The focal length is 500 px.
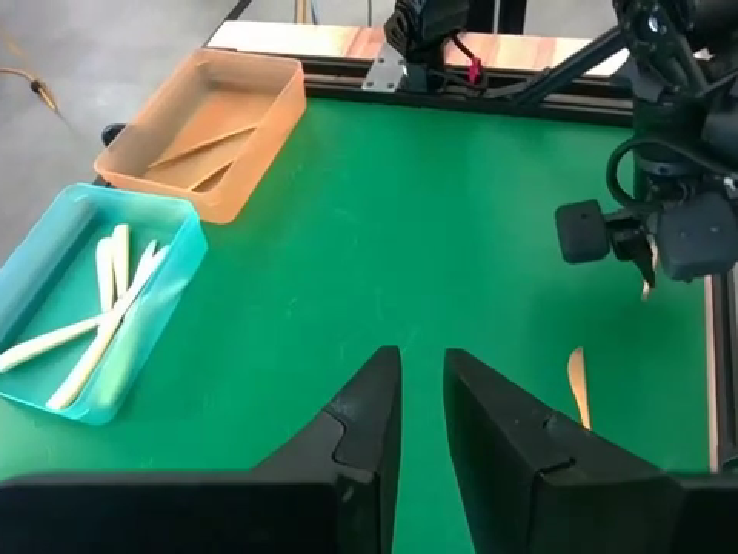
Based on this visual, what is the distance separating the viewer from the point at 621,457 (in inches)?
2.35

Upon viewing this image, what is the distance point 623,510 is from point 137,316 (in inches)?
21.16

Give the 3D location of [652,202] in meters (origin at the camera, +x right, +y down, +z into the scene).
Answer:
(0.223, -0.059, 0.387)

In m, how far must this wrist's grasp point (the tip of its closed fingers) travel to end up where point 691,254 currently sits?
0.327

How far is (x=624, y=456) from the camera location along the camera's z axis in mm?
61

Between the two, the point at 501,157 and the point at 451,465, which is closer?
the point at 451,465

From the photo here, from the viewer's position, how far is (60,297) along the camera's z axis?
0.591 m

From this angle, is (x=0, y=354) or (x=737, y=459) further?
(x=0, y=354)

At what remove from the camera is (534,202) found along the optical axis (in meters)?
0.572

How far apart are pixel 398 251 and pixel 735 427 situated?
0.350m

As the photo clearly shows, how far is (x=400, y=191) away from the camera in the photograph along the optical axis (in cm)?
61.2

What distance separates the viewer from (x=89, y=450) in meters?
0.489

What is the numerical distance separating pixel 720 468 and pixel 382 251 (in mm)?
369

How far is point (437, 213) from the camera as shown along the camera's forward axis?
23.03 inches

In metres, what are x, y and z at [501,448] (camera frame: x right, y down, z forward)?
(0.019, 0.024, 0.069)

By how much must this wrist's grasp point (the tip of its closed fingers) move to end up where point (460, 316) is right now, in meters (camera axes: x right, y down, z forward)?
(0.081, 0.020, 0.397)

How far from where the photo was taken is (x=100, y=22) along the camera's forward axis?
2661 mm

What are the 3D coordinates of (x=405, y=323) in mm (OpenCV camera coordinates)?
(37, 48, 512)

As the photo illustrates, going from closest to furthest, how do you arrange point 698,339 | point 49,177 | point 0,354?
point 698,339 → point 0,354 → point 49,177

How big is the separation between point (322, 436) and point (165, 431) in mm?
482

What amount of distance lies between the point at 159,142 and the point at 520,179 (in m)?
0.490

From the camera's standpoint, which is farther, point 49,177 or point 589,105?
point 49,177

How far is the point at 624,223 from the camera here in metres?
0.421

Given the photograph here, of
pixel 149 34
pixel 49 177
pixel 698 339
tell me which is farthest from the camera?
pixel 149 34

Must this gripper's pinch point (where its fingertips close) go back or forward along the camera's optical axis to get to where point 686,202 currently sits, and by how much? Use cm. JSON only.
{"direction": "forward", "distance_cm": 25.3}

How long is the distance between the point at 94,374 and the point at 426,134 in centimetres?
47.7

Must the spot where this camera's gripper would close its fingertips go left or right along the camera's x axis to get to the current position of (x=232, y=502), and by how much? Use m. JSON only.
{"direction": "left", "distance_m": 0.021}
